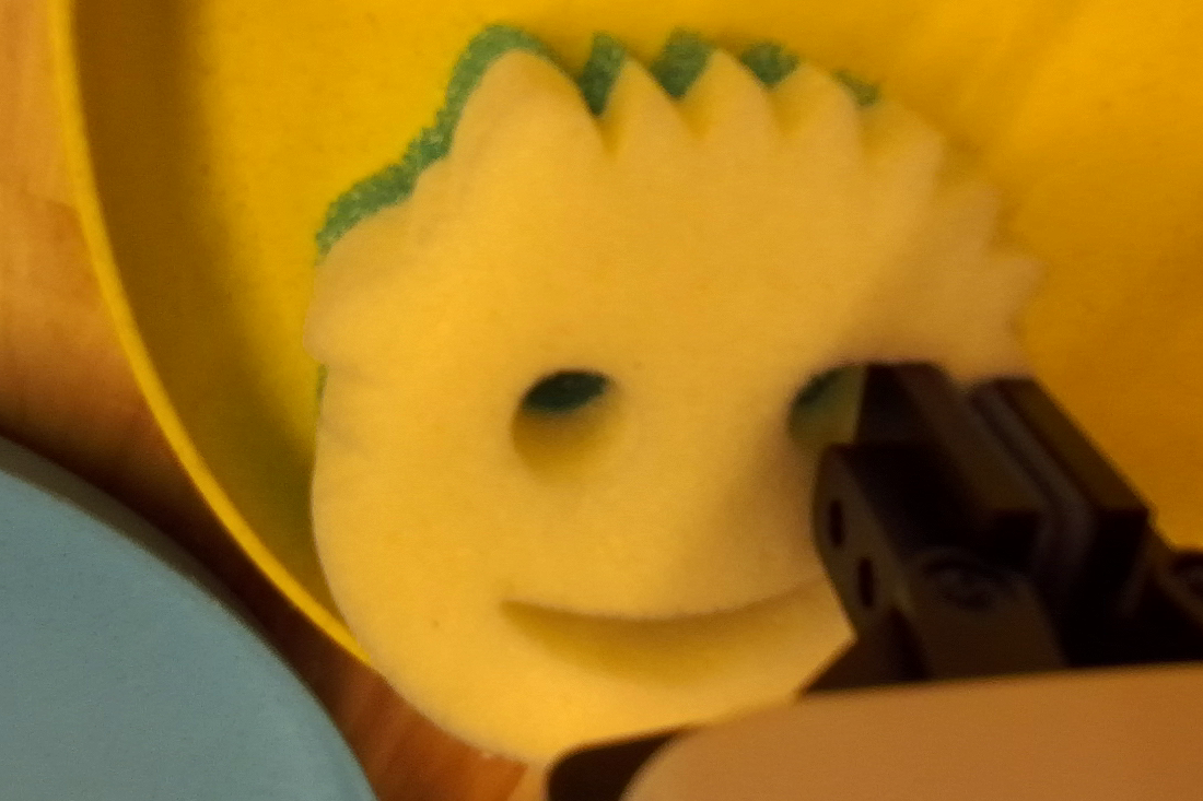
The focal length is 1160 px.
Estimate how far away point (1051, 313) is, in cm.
18.9
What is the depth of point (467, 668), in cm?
16.0
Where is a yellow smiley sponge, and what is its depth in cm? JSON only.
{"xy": [688, 228], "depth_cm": 13.9}
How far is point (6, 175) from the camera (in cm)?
16.0
